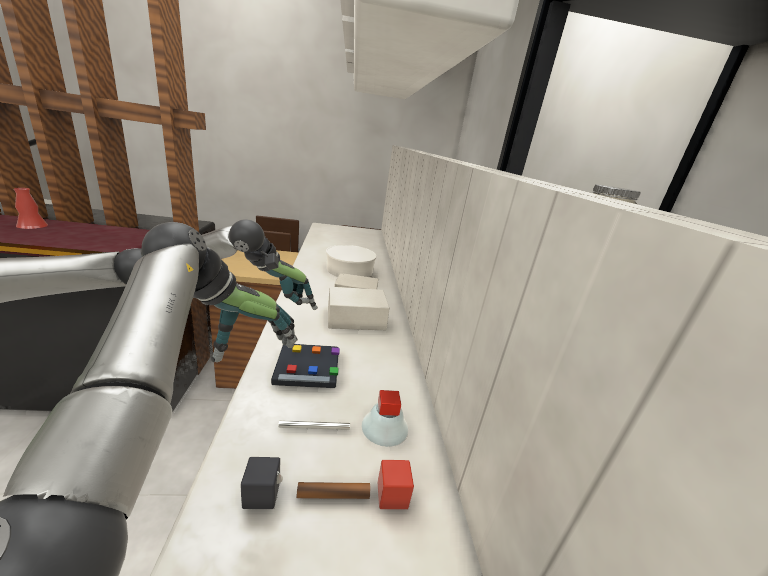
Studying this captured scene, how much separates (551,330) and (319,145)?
2.862 metres

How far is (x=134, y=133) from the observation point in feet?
8.997

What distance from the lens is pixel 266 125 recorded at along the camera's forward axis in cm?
279.6

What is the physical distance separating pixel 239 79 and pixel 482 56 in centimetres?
189.5

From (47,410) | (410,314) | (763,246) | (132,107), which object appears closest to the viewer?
(763,246)

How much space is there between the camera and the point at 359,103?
9.139 feet

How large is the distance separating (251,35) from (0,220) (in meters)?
2.012

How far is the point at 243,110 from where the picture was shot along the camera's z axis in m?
2.738

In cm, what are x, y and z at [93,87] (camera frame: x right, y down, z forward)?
(-135.1, -93.3, 157.0)

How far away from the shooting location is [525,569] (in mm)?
461

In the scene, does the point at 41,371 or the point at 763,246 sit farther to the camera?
the point at 41,371

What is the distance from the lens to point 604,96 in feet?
4.184

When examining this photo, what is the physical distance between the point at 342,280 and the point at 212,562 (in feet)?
3.419

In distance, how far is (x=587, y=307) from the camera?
15.35 inches

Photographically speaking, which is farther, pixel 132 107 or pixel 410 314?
pixel 132 107

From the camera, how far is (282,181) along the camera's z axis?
2.987 meters

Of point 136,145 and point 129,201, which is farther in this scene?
point 136,145

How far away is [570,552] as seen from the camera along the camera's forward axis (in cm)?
38.2

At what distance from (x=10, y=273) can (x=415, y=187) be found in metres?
1.243

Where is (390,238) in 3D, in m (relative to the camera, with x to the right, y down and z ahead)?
(0.040, -0.308, 2.098)

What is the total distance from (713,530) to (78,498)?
1.441ft

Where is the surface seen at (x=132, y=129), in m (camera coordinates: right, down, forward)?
(-2.034, -1.282, 2.729)

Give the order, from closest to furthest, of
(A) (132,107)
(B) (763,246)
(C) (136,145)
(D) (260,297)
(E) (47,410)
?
(B) (763,246) → (D) (260,297) → (A) (132,107) → (E) (47,410) → (C) (136,145)
